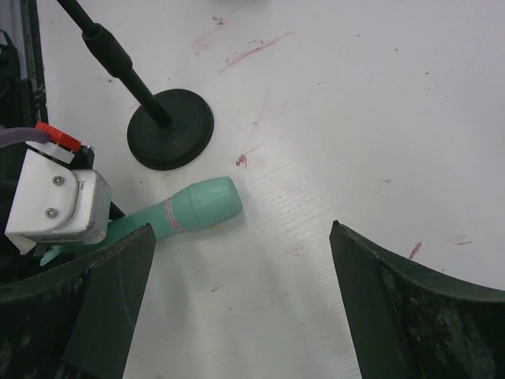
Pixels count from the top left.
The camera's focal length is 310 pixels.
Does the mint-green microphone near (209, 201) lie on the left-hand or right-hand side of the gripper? Left, no doubt.
